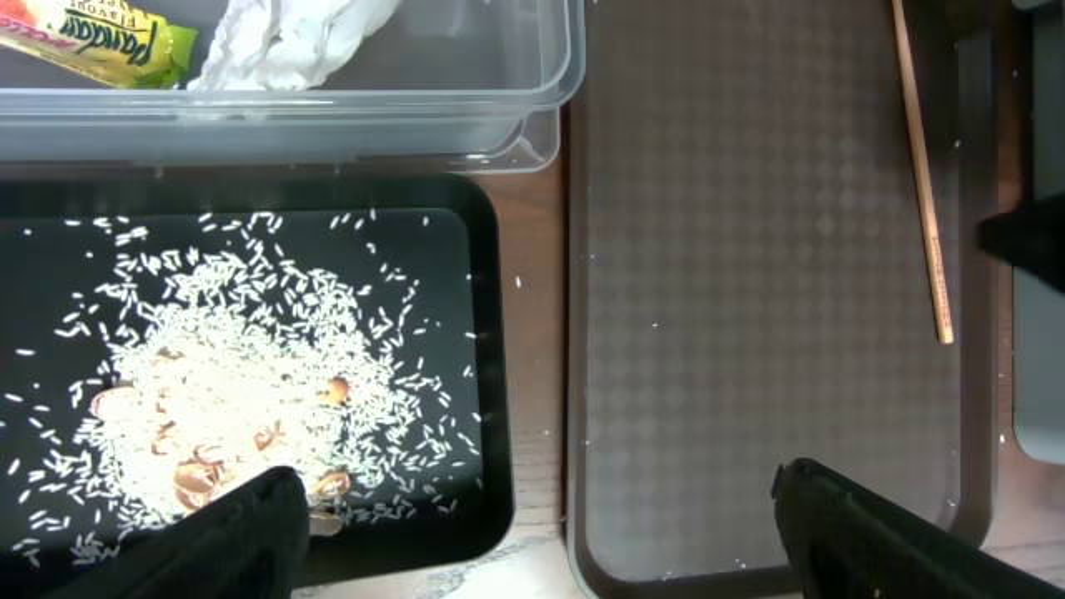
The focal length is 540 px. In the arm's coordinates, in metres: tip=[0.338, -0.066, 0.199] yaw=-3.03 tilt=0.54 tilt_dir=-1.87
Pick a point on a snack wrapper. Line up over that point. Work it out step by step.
Snack wrapper: at (102, 39)
Spot straight below the gripper: (445, 375)
Error right in the image ≈ -0.160 m
Error up in the image ≈ 0.156 m
Image right, in the arm's axes = (cos(yaw), sin(yaw)) = (cos(-3.03), sin(-3.03)) = (-0.994, -0.111)
Image up, in the arm's axes = (-sin(yaw), cos(yaw)) = (0.111, -0.994)
Move = error right × image right + error up × image up = -0.160 × (-0.994, -0.111) + 0.156 × (0.111, -0.994) = (0.176, -0.137) m
Target = tip + move = (0.338, -0.066) + (0.176, -0.137) = (0.514, -0.203) m
Length of the move = √(0.176² + (-0.137)²) = 0.223 m
Already lined up (within 0.02 m)? 0.223 ≥ 0.02, so no
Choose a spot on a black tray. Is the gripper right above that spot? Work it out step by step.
Black tray: at (445, 252)
Spot straight below the gripper: (445, 375)
Error right in the image ≈ -0.002 m
Error up in the image ≈ 0.067 m
Image right, in the arm's axes = (cos(yaw), sin(yaw)) = (cos(-3.03), sin(-3.03)) = (-0.994, -0.111)
Image up, in the arm's axes = (-sin(yaw), cos(yaw)) = (0.111, -0.994)
Move = error right × image right + error up × image up = -0.002 × (-0.994, -0.111) + 0.067 × (0.111, -0.994) = (0.009, -0.066) m
Target = tip + move = (0.338, -0.066) + (0.009, -0.066) = (0.347, -0.132) m
Length of the move = √(0.009² + (-0.066)²) = 0.067 m
Lined up (within 0.02 m)? 0.067 ≥ 0.02, so no
